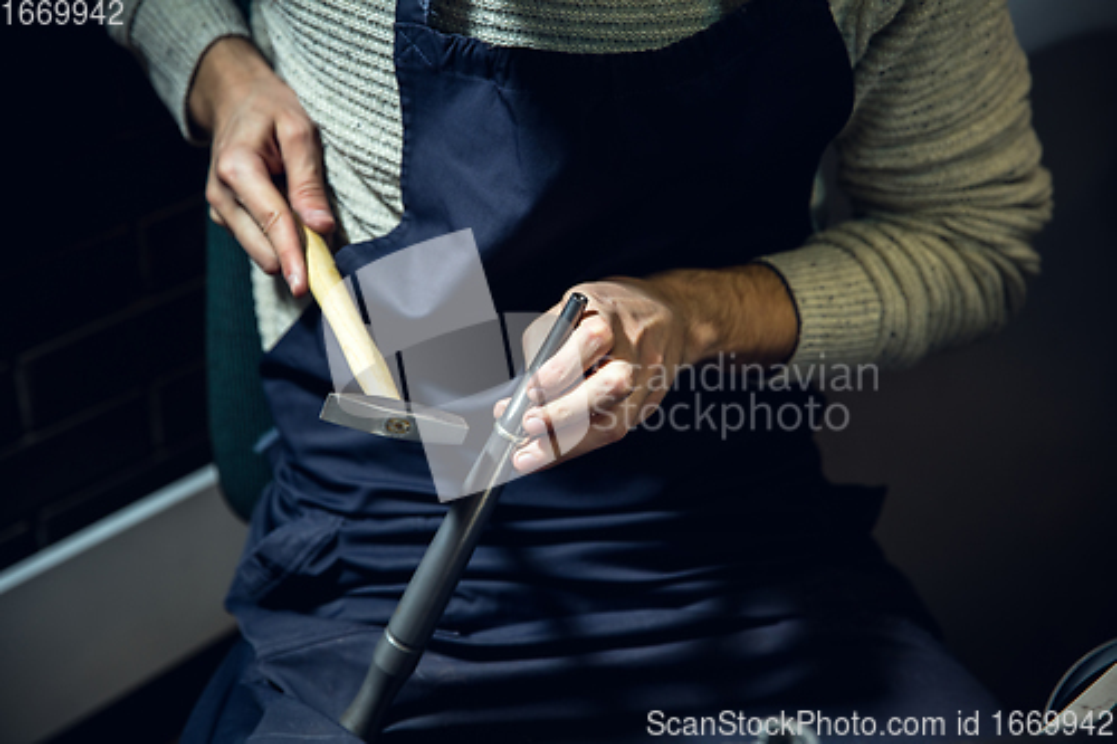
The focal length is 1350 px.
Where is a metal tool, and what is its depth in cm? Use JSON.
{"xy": [450, 552], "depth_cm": 88.0}
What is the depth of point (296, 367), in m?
1.07
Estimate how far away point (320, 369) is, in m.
1.05
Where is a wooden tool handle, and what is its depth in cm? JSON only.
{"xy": [347, 320], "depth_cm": 94.9}
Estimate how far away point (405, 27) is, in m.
0.94
